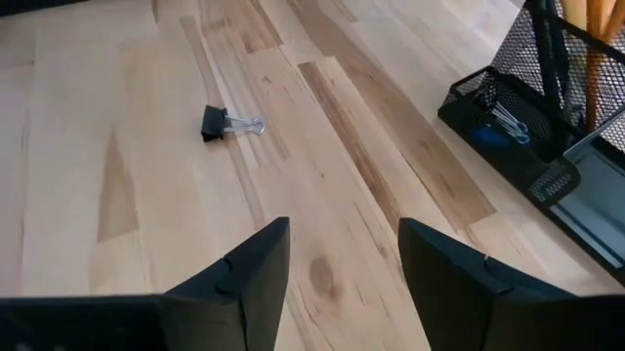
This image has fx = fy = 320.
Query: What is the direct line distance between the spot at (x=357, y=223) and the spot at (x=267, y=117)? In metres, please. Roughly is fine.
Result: Close to 0.14 m.
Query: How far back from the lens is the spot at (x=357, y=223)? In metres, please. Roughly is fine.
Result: I'd estimate 0.25 m.
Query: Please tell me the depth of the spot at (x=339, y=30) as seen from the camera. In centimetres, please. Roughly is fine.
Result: Maybe 38 cm.
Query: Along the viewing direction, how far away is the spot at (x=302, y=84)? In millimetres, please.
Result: That's 328 mm.
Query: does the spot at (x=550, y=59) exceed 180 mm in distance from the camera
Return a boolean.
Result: true
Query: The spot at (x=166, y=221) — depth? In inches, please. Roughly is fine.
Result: That's 10 in.
